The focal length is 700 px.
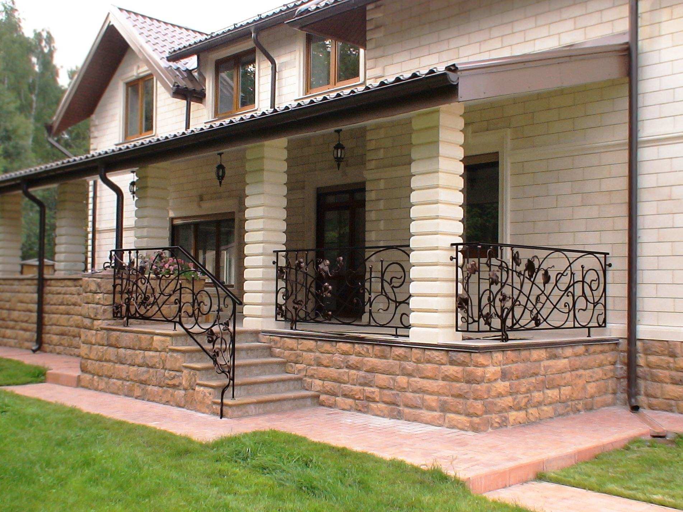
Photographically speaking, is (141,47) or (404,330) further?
(141,47)

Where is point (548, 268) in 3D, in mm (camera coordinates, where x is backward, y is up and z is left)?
(-8172, -142, -2402)

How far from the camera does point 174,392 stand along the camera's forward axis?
8.31 metres

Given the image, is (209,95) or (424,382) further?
(209,95)

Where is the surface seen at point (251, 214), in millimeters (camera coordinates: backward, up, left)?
(-9226, 542, 1176)

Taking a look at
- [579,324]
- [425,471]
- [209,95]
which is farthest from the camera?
[209,95]

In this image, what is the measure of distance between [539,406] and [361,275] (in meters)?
4.33

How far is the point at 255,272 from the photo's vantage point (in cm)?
912

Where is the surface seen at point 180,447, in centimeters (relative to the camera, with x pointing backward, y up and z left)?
(-600, -164, 137)

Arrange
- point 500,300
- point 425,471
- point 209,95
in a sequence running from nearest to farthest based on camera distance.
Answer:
point 425,471, point 500,300, point 209,95

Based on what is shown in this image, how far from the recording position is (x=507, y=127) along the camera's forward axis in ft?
30.5

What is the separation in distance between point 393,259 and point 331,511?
20.7 feet

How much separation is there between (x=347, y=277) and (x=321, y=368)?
1.12 metres

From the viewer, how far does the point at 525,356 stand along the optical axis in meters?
7.27

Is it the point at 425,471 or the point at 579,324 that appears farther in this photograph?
the point at 579,324

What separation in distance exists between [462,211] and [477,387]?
1.92 meters

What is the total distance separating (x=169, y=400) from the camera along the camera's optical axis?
27.4 feet

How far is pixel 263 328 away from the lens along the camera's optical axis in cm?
901

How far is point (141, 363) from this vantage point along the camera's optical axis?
8882 mm

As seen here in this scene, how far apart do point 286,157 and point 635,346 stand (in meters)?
4.82

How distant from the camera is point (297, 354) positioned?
28.0 feet

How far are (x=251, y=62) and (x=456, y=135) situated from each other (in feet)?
26.3

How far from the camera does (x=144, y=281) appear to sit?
372 inches
